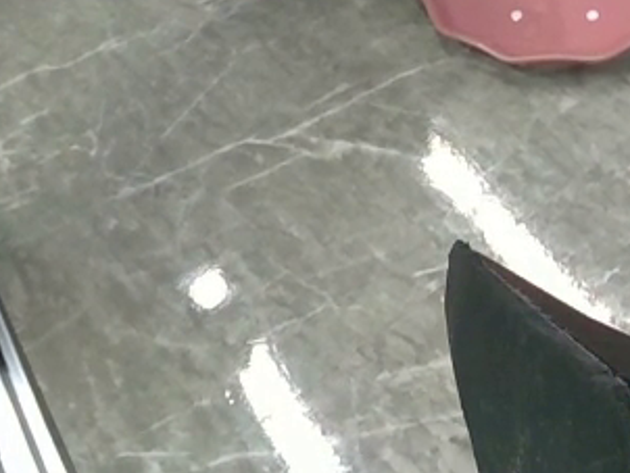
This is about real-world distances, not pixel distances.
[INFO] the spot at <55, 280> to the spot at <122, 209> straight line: 71 mm
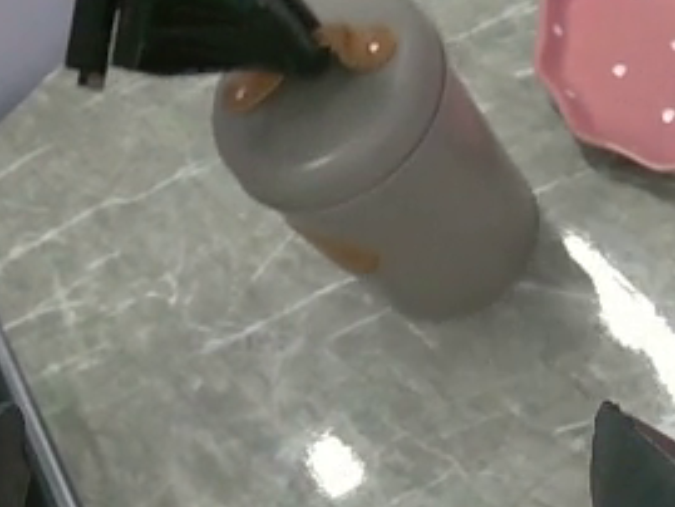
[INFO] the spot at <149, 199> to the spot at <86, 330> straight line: 98 mm
